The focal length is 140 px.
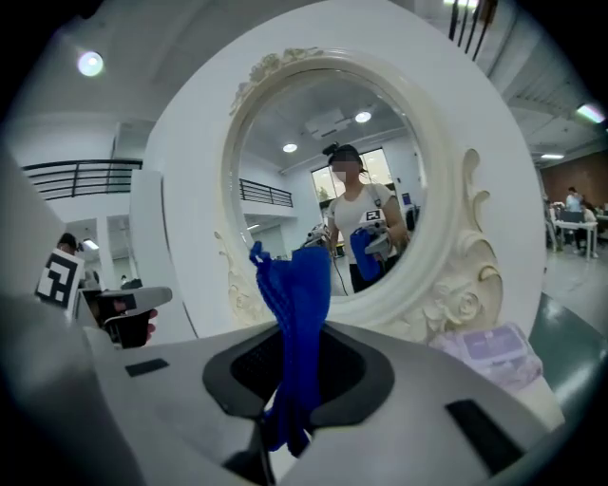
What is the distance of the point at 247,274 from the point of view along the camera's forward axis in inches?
13.84

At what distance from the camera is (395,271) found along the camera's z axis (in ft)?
0.691

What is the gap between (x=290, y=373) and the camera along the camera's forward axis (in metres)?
0.073

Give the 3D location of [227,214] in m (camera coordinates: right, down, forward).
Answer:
(-0.209, -0.086, 0.363)

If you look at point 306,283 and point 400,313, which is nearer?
point 306,283

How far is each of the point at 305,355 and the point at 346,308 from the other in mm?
201

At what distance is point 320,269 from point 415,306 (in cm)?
19.8

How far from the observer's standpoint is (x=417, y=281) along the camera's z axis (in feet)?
0.580

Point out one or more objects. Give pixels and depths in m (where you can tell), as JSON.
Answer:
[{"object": "mirror", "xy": [305, 171]}, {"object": "cloth", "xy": [298, 312], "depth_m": 0.086}]

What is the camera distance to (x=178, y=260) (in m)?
0.736

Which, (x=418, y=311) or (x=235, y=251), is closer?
(x=418, y=311)

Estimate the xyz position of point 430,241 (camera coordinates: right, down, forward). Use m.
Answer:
(0.177, -0.007, 0.163)

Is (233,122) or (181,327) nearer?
(233,122)

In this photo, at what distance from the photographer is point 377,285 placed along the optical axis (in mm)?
231

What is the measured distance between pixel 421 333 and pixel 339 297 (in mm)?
166

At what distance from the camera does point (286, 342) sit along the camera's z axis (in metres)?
0.080

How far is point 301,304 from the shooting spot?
0.088m

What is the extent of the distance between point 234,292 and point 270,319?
146mm
